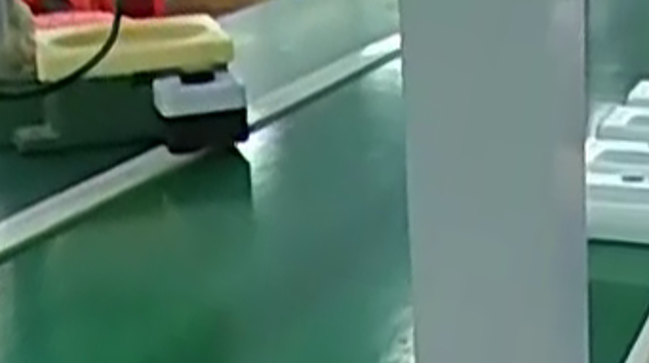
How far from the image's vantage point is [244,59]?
1741 millimetres

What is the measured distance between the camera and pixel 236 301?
105.0cm

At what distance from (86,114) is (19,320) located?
0.603 ft

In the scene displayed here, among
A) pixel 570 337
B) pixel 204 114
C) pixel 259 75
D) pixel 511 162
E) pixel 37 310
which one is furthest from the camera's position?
pixel 259 75

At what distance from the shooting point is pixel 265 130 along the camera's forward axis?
160.9 cm

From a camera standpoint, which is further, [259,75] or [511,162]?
[259,75]

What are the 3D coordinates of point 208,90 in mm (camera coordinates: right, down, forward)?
(-81, -64, 919)

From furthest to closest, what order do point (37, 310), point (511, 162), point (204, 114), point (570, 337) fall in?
point (37, 310) > point (204, 114) > point (570, 337) > point (511, 162)

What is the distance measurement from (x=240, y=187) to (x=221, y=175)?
0.017 m

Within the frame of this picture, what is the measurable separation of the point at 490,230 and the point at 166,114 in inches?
24.07

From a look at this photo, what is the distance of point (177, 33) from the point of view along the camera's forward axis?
1013 millimetres

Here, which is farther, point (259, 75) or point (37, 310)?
point (259, 75)

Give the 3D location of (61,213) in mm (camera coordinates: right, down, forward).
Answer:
(-191, 24, 960)

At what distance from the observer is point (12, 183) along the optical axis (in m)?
1.000

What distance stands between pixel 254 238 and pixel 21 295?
184mm

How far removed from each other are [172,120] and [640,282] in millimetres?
349

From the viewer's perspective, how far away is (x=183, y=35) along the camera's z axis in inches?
39.25

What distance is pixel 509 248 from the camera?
361 millimetres

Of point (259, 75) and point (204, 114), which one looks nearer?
point (204, 114)

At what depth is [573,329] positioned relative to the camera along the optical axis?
1.258 feet

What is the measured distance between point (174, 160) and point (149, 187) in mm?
37

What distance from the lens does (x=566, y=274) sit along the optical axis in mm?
368

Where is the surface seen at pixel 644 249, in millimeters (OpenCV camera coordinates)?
(187, 40, 779)
